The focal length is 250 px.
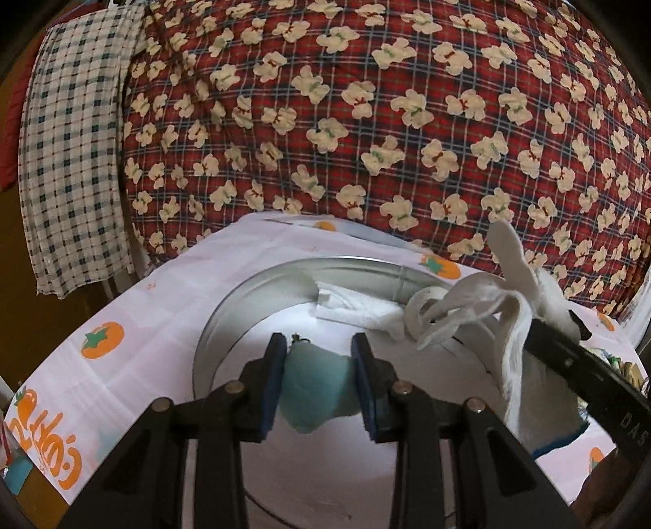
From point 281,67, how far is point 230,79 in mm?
121

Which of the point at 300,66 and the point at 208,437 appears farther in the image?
the point at 300,66

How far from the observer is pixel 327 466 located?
0.453ft

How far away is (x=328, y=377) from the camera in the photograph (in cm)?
9.9

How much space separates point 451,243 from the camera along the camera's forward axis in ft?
1.472

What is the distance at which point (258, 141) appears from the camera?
459 mm

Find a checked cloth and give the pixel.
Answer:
(77,162)

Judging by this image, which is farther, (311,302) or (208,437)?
(311,302)

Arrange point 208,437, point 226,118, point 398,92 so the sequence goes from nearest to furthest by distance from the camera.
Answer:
point 208,437
point 398,92
point 226,118

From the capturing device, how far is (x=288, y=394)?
98 mm

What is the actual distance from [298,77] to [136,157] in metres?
0.541

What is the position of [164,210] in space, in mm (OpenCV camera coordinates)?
(-455, -202, 620)

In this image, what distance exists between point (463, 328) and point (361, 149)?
343 millimetres

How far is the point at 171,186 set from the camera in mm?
586

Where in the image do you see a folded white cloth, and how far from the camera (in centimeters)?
[358, 307], 26.1 centimeters

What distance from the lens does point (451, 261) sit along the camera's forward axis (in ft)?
1.555

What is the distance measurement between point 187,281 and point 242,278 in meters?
0.080

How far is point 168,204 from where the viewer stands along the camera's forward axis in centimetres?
61.2

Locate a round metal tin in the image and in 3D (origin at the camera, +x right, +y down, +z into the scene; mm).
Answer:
(228, 309), at (-77, 26, 202)

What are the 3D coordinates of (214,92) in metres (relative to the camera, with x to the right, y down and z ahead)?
(-0.234, -0.418, 0.408)
